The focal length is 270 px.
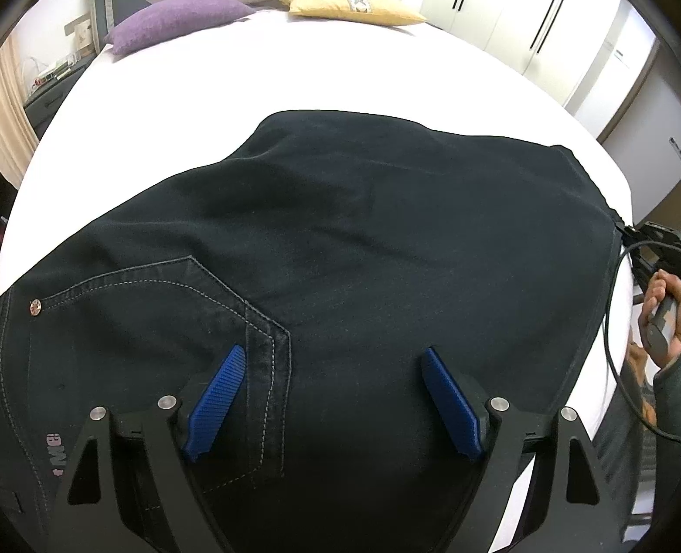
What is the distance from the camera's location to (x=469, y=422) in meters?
0.066

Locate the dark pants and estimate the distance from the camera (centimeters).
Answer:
(363, 266), 13.1 centimeters

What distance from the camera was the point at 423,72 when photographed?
436 mm

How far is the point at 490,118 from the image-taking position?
1.273 ft

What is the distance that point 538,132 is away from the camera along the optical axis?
17.61 inches

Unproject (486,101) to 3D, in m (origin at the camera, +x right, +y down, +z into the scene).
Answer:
(0.325, -0.389, 0.438)

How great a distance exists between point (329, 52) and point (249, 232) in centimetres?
49.5

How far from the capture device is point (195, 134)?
8.52 inches

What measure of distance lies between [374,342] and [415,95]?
408mm

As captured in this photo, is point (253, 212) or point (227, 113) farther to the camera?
point (227, 113)

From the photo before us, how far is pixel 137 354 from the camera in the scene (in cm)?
10.5

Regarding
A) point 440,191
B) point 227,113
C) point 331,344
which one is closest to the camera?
point 331,344

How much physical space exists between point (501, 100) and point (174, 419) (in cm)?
78.9

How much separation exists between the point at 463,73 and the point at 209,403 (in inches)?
31.81

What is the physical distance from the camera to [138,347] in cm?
10.5

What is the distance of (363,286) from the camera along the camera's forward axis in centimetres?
12.7

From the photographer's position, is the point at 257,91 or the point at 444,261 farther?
the point at 257,91

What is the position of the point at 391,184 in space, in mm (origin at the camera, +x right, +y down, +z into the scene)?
(30, -53, 148)
